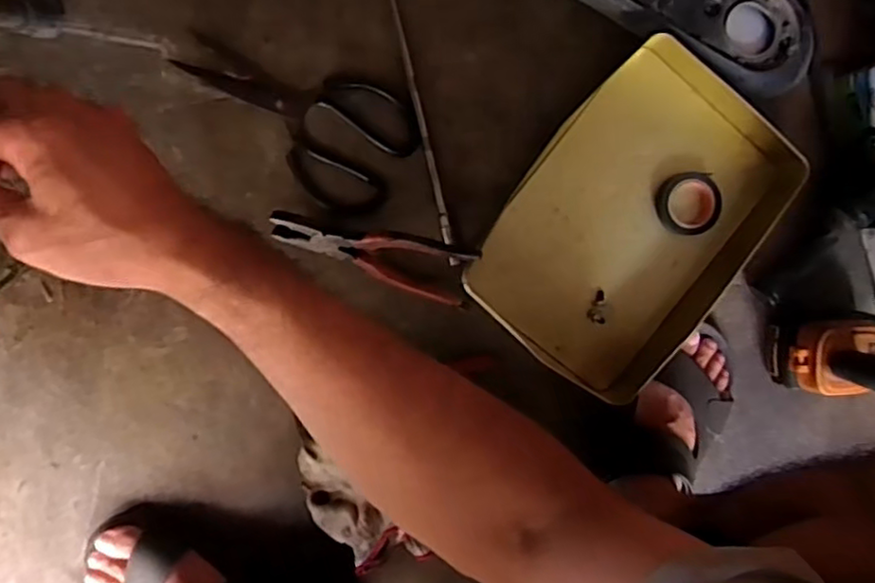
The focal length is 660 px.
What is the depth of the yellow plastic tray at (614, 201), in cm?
64.5
